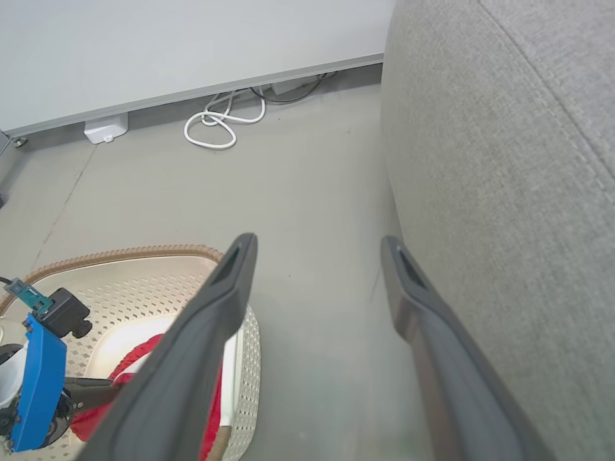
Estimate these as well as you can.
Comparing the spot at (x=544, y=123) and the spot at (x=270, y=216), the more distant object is the spot at (x=270, y=216).
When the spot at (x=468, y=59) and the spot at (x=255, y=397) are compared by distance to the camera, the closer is the spot at (x=468, y=59).
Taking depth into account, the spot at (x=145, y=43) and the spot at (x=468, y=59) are twenty-five inches apart.
